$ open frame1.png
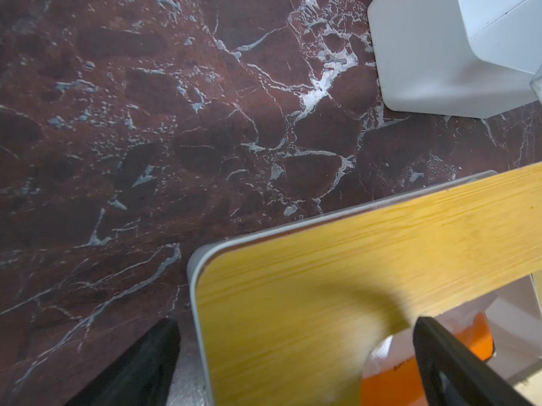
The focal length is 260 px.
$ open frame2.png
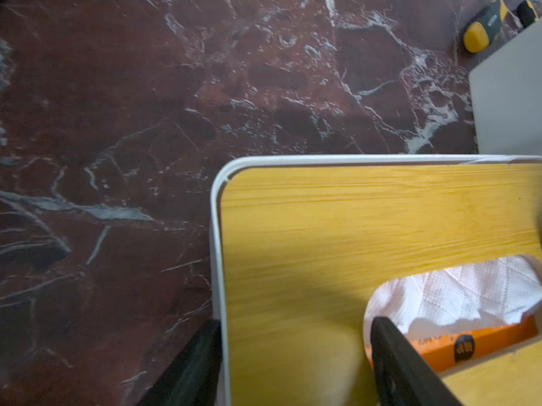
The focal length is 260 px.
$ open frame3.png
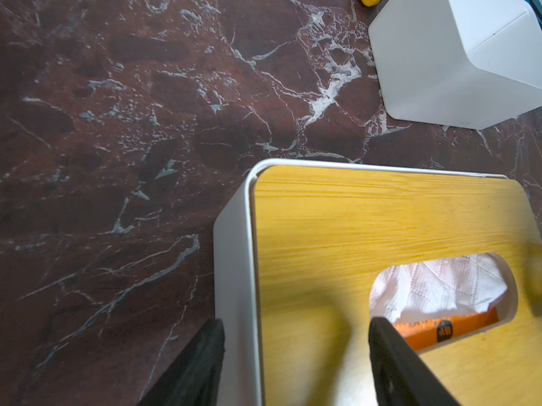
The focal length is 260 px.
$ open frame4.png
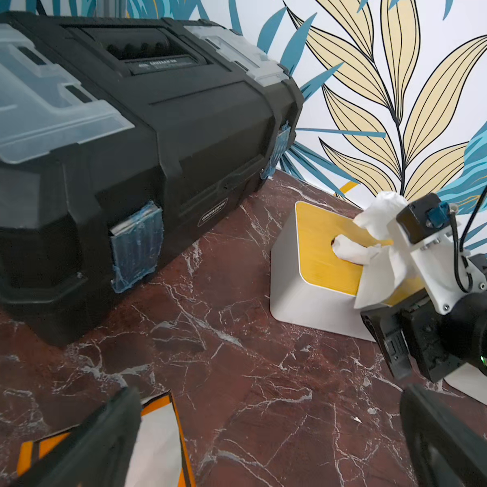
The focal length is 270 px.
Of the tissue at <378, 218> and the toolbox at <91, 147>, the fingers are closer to the toolbox.
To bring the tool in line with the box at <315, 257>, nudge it right.
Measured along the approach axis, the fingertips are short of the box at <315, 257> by 21.9 cm.
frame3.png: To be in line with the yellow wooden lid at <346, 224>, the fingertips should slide 2.2 cm to the right.
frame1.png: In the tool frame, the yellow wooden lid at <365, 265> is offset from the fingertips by 2.7 cm to the right, 1.7 cm up and 1.3 cm forward.
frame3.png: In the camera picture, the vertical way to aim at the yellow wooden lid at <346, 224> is up.
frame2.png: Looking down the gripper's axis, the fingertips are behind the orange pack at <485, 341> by 1.2 cm.
